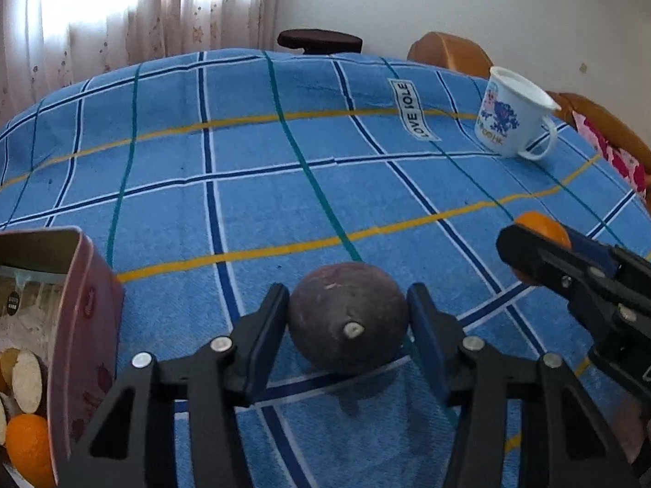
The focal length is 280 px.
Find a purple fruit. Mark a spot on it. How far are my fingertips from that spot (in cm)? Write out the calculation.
Where the fingertips would meet: pixel (346, 292), depth ≈ 13.1 cm
Purple fruit: pixel (349, 320), depth ≈ 9.1 cm
Ahead = object depth - fingertip depth = 9.1 - 13.1 = -4.0 cm
Right of the fingertips ≈ 0.1 cm
Down from the fingertips ≈ 0.0 cm
Distance = sqrt(ahead^2 + right^2 + down^2) = sqrt((-4.0)^2 + 0.1^2 + 0.0^2) = 4.0 cm
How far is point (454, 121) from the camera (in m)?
0.344
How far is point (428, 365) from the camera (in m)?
0.080
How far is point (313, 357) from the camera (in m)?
0.099
